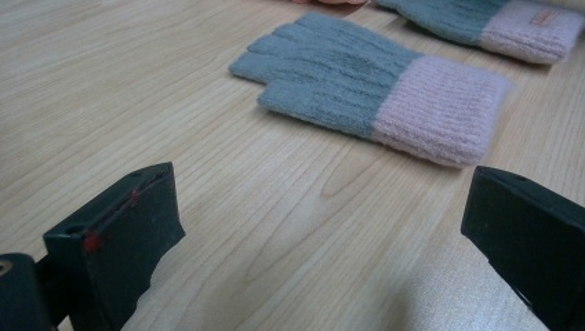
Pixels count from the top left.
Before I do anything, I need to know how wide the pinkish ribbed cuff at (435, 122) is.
5.2 cm
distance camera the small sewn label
22.0 cm
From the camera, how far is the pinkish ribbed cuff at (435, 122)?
14.7 cm
